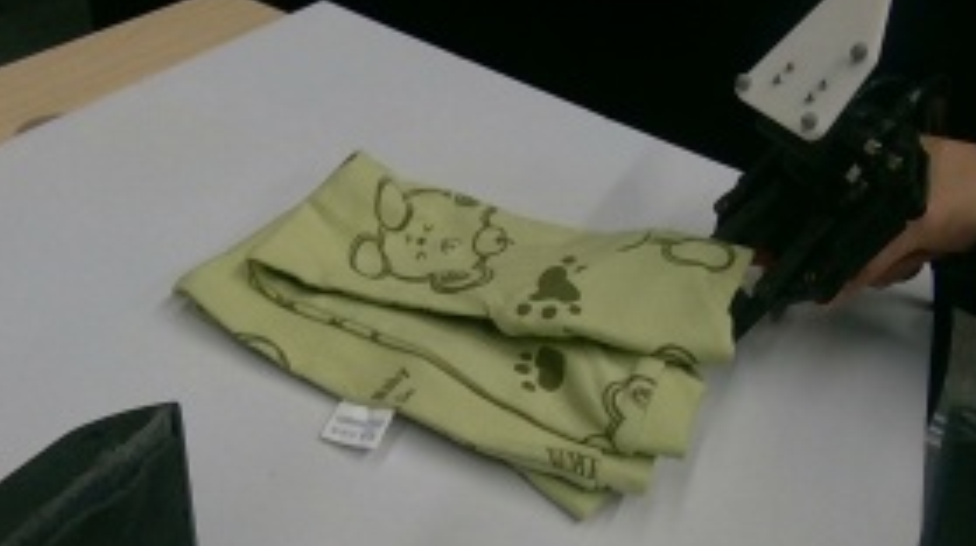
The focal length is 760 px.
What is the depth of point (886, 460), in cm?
37.2
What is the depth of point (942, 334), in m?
0.465
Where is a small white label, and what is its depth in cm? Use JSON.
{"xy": [358, 425], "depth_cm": 31.4}
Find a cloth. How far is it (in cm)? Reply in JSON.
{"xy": [470, 316], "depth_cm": 36.5}
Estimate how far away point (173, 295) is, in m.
0.352
